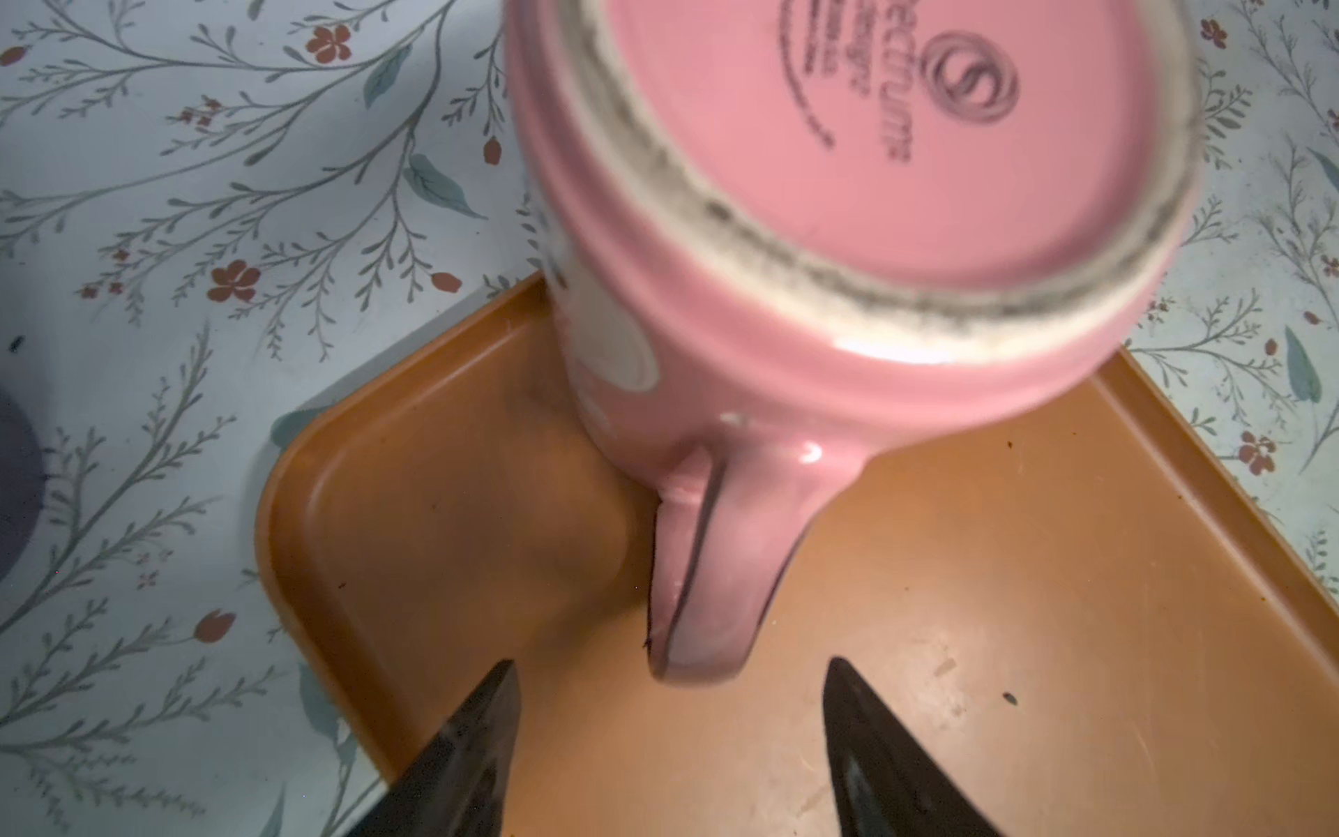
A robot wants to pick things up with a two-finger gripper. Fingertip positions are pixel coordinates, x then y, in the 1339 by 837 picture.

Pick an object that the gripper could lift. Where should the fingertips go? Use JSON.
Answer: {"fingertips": [[276, 430], [402, 462]]}

